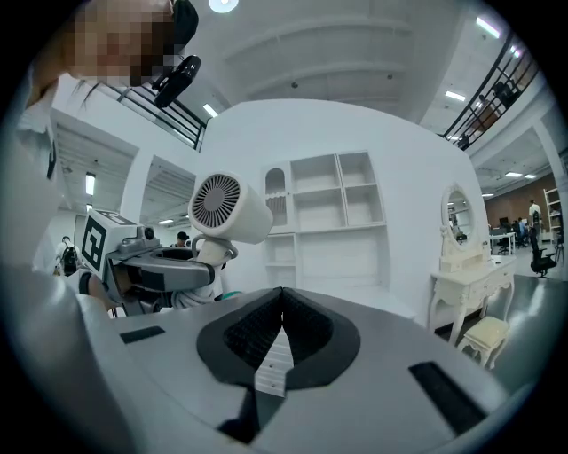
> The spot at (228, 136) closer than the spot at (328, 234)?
No.
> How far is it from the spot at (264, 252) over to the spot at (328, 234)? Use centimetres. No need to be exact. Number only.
61
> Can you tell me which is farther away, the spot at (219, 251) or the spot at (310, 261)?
spot at (310, 261)
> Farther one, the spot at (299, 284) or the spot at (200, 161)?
spot at (200, 161)
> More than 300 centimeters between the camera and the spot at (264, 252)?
No.
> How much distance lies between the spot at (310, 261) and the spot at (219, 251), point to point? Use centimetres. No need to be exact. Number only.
116
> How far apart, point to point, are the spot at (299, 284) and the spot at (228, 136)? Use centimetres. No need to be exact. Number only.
228
